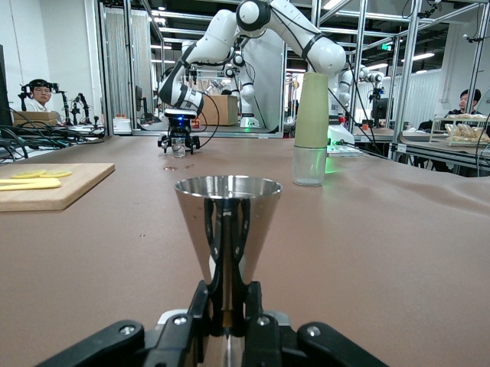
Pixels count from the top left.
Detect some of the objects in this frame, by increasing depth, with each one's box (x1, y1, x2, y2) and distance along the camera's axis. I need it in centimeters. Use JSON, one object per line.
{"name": "yellow knife", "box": [0, 178, 61, 191], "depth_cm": 50.9}
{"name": "yellow lemon slice", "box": [11, 170, 47, 179], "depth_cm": 57.5}
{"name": "yellow lemon slice", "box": [39, 171, 73, 178], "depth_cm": 59.0}
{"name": "wooden cutting board", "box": [0, 164, 115, 212], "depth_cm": 59.1}
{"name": "black monitor", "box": [0, 44, 12, 126], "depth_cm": 113.5}

